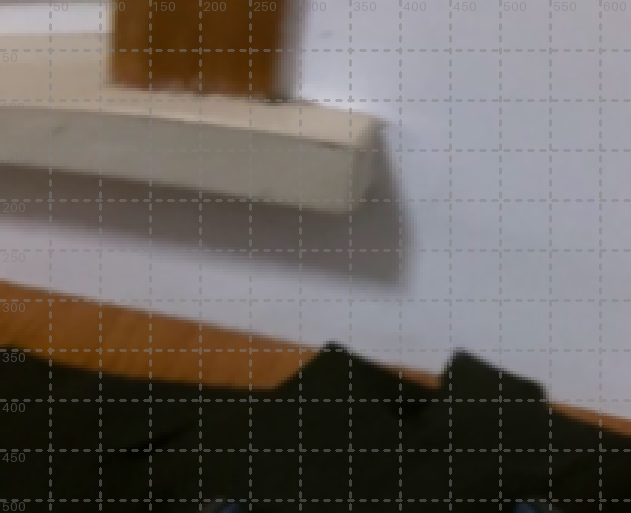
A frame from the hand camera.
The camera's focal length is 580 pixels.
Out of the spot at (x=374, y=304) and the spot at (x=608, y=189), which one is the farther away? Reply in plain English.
The spot at (x=374, y=304), it's more distant.
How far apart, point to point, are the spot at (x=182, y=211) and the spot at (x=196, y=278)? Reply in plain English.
About 3.2 cm apart.
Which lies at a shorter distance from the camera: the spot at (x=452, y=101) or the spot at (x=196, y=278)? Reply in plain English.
The spot at (x=452, y=101) is closer.
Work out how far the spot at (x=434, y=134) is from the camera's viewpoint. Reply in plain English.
Its depth is about 20.9 cm.
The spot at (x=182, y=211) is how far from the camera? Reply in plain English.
It's roughly 24.8 cm from the lens.
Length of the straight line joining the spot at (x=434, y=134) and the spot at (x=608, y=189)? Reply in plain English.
They're about 6.7 cm apart.
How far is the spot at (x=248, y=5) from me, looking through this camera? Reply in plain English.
I'd estimate 19.5 cm.
